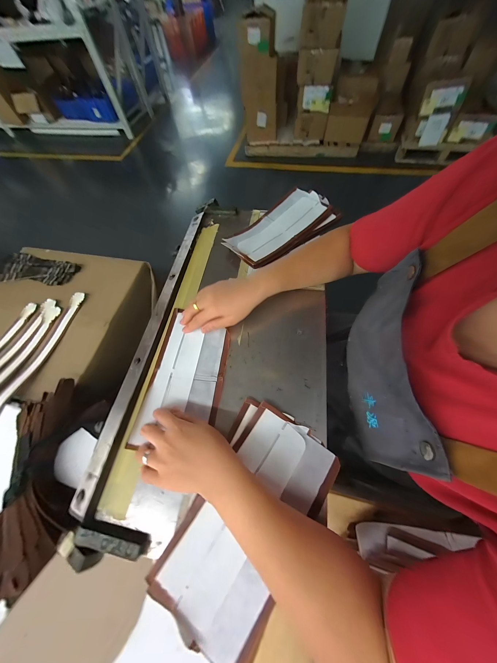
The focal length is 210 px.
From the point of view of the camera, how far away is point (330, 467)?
268mm

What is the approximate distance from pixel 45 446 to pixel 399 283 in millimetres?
623

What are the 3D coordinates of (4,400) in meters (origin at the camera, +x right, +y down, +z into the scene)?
(-0.546, 0.153, 0.470)

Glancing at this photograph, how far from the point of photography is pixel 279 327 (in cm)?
36.1

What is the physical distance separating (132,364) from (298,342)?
0.908ft

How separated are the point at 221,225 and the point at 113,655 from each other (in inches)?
29.28

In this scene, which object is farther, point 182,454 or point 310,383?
point 310,383

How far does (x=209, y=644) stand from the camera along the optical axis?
20.9 cm

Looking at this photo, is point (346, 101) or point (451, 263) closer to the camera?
point (451, 263)

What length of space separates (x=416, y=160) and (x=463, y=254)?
256.4 cm

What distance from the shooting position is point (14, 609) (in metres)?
0.314

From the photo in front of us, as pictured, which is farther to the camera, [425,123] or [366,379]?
[425,123]

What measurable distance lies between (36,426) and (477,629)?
0.596 metres

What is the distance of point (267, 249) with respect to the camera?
42.3 centimetres

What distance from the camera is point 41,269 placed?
0.654m

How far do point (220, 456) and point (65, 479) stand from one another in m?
0.359

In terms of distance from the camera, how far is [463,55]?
55.13 inches

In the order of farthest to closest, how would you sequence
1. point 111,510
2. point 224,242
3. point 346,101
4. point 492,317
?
point 346,101 > point 224,242 > point 111,510 > point 492,317

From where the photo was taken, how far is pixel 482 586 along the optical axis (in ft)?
0.442

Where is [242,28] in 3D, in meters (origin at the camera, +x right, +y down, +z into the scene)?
(-0.040, -2.148, 1.489)

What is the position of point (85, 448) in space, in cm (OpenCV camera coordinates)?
(-31.2, 22.5, 40.3)

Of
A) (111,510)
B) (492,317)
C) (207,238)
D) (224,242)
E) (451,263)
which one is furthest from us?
(207,238)

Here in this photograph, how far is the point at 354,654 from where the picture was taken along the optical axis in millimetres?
164
